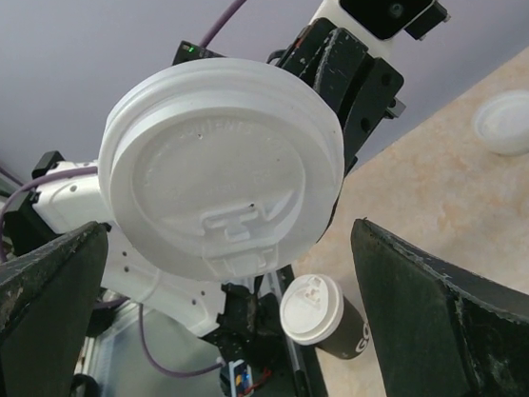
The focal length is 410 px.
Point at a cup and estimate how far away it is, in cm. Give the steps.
Location: (322, 321)
Edge pixels: (289, 286), (357, 354)
Size in pixels = sqrt((357 - 289)**2 + (354 - 286)**2) = 96 px
Real size ~ 12.4 cm
Distance from the camera = focal length * real size / size in pixels = 410 * 12.4 / 96 = 53.0 cm
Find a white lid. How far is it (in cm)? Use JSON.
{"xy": [221, 151], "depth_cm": 13.0}
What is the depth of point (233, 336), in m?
0.565
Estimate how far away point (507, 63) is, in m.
0.691
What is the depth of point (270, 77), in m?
0.128
